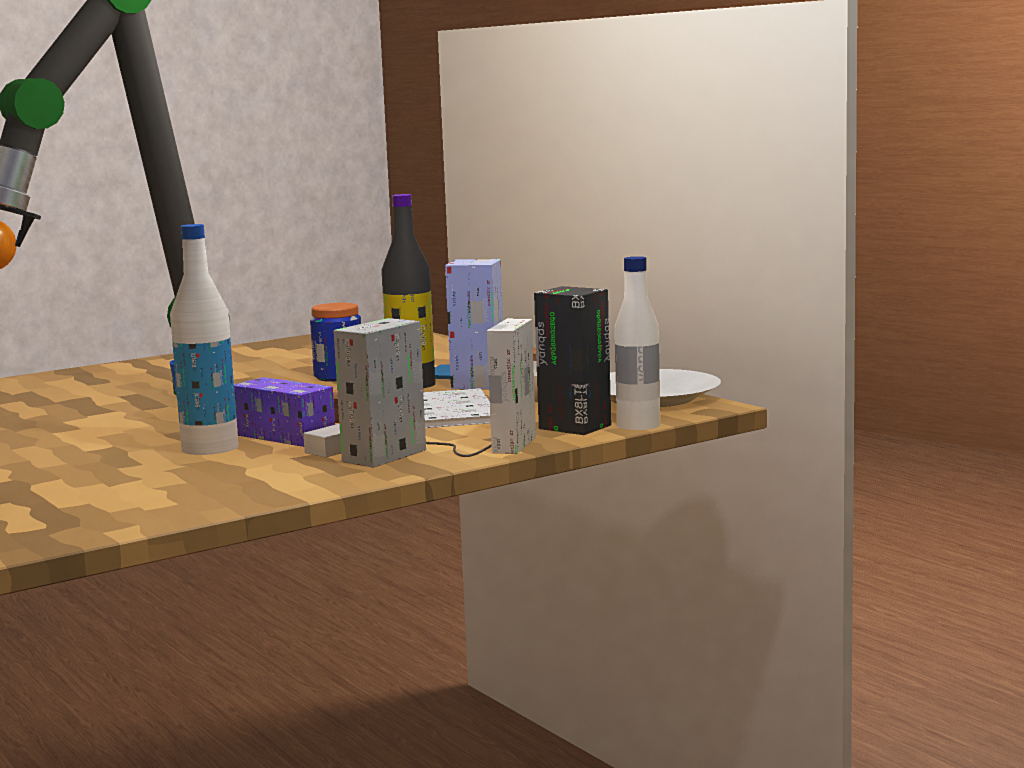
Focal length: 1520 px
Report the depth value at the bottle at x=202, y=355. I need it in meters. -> Somewhere near 2.00 metres.
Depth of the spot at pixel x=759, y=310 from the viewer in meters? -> It's about 2.37 metres away.
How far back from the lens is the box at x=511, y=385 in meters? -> The box at x=511, y=385 sits about 1.95 metres away.
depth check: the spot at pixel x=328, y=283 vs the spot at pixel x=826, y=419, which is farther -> The spot at pixel x=328, y=283 is deeper.
